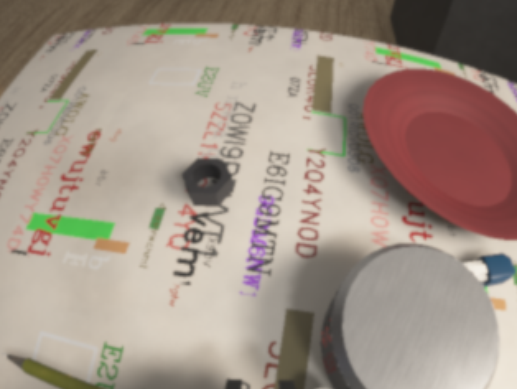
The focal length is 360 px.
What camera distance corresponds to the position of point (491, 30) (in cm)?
96.8

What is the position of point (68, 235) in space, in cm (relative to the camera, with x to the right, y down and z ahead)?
(-11.6, 2.1, 19.9)

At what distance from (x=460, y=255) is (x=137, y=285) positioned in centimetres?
18.7

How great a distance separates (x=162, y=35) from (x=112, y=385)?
30.9cm

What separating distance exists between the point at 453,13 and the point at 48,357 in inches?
51.46

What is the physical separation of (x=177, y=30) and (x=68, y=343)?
0.298 metres

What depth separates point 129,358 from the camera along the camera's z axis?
0.515 feet

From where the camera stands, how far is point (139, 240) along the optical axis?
0.196 metres

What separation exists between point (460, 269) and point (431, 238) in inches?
2.00

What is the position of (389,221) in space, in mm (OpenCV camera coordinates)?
(77, 14, 203)

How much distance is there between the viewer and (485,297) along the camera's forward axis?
0.458 feet

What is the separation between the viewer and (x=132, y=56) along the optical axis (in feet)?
1.008

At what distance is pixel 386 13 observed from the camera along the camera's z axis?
75.14 inches

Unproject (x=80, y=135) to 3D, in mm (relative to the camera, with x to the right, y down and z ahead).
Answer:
(-133, -49, 248)

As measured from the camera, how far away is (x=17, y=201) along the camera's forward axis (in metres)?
0.215

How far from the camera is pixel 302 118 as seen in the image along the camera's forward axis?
253 mm

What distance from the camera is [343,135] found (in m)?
0.243
